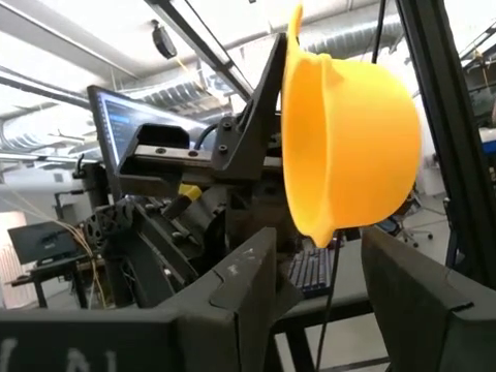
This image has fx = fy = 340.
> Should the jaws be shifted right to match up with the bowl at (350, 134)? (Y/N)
Y
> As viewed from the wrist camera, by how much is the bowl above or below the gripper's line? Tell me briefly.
3.3 centimeters up relative to the gripper axis.
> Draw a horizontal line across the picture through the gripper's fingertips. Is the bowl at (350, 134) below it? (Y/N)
N.
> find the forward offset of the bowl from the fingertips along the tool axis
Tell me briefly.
2.1 centimeters in the pointing direction.
